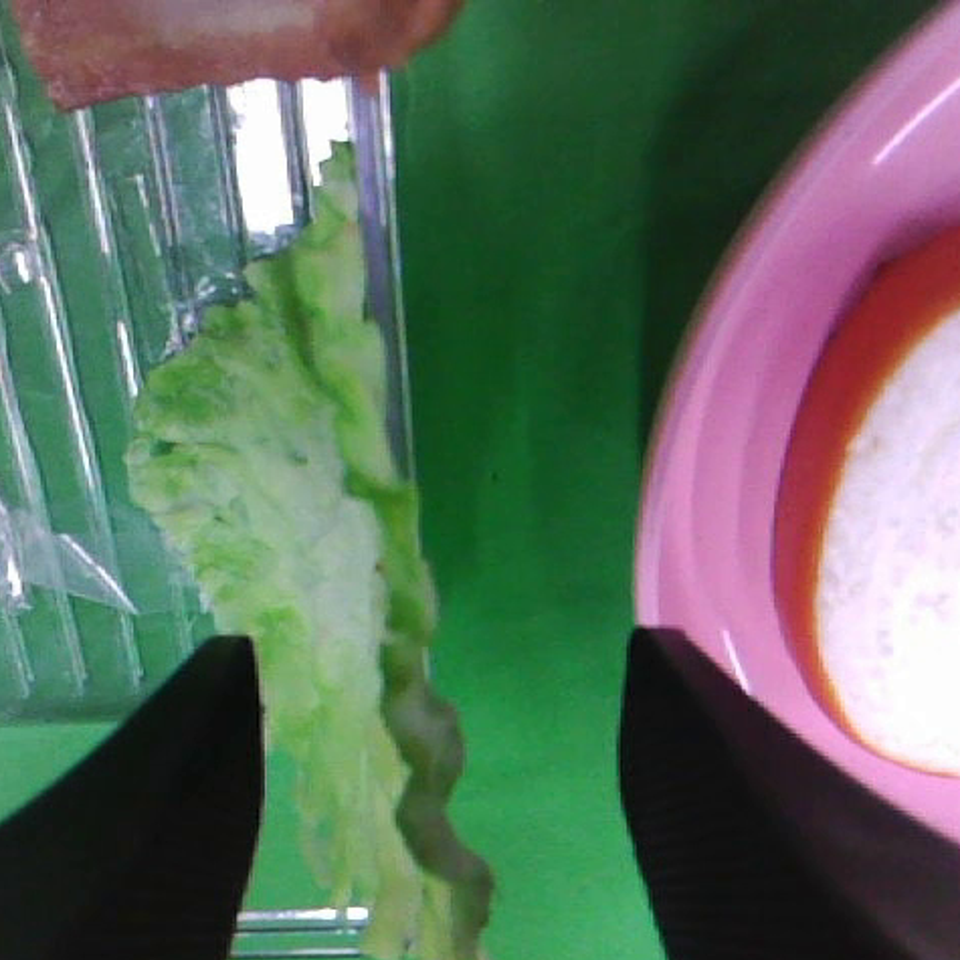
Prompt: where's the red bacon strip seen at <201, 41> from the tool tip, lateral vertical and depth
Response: Left by 3.4 cm, up by 7.5 cm, forward by 5.9 cm

